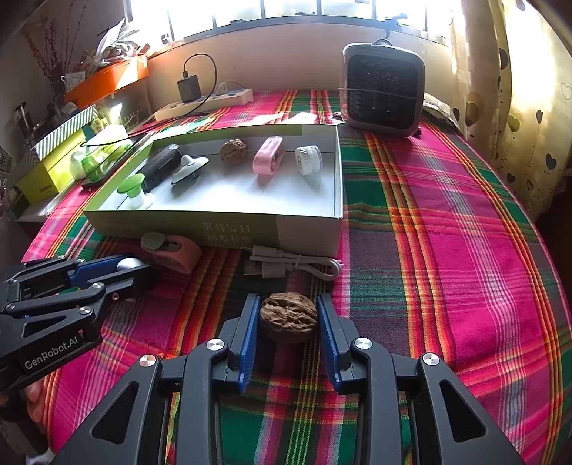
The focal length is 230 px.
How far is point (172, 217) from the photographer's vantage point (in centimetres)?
14.0

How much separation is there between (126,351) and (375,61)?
0.379 meters

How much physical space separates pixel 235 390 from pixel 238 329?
0.089 ft

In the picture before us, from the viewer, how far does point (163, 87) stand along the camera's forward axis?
51.9cm

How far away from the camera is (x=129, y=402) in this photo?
44mm

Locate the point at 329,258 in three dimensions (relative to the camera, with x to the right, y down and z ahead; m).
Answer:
(0.027, 0.016, 0.137)

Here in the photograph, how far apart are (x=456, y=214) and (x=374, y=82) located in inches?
7.53

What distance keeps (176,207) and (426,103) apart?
0.457 meters

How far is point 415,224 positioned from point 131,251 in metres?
0.242

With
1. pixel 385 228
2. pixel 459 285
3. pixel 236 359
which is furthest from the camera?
pixel 385 228

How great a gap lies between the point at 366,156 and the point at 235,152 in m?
0.144

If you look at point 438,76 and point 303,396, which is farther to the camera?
point 438,76

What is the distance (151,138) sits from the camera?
1.205ft

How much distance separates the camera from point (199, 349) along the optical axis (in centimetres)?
7.2

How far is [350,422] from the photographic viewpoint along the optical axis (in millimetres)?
79

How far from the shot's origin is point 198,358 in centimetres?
6.7

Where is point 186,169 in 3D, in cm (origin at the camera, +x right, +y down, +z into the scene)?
(-9.8, -6.3, 20.5)

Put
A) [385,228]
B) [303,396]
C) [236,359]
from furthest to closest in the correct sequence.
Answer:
[385,228]
[303,396]
[236,359]

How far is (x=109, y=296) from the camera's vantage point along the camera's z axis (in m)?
0.097

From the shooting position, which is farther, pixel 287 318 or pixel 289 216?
pixel 289 216

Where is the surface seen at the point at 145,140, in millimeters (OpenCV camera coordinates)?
(-270, -181, 354)

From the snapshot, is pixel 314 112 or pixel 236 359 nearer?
pixel 236 359

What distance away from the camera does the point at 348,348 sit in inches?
2.86
